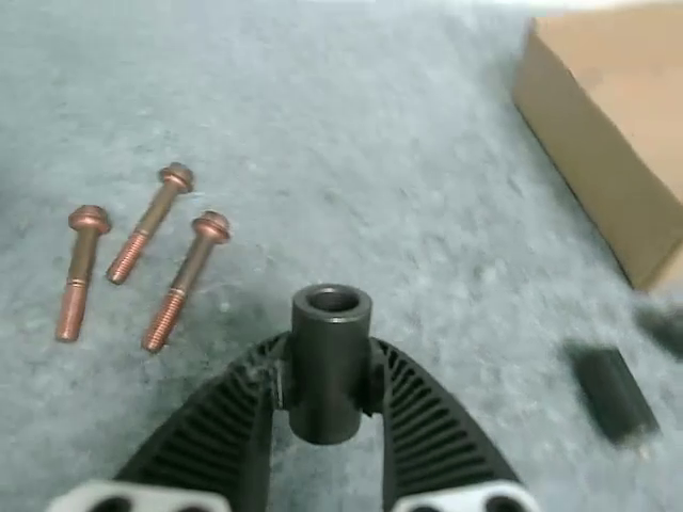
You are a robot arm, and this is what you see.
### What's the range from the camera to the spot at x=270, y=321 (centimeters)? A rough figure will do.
roughly 23 centimeters

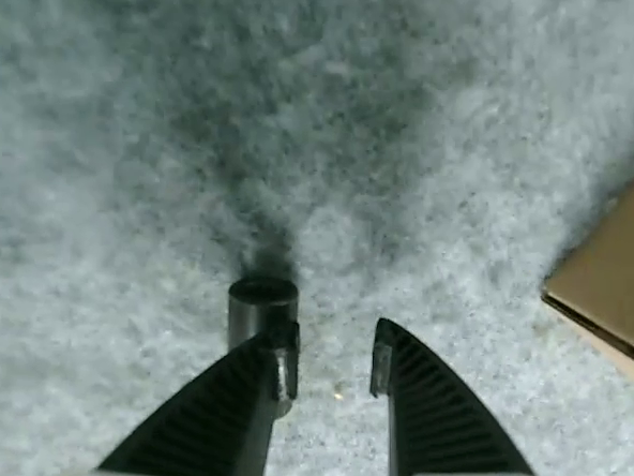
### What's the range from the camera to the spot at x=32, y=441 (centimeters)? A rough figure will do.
roughly 13 centimeters

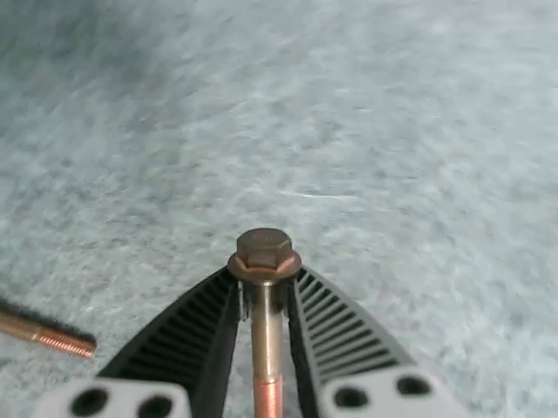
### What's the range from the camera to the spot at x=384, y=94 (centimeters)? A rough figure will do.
roughly 24 centimeters

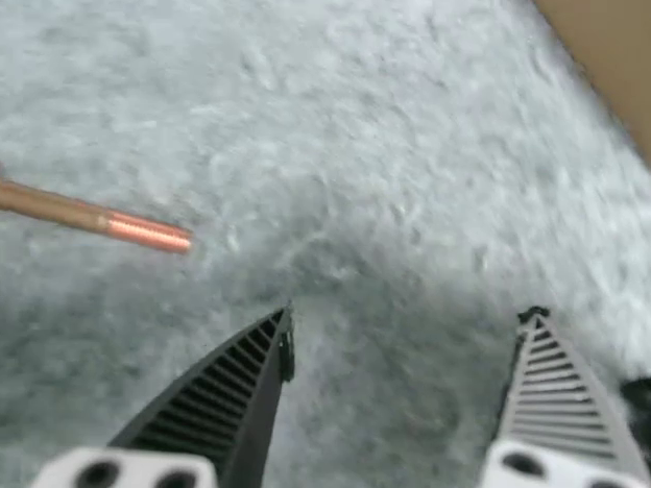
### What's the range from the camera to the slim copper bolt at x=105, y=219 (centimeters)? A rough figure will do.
roughly 16 centimeters

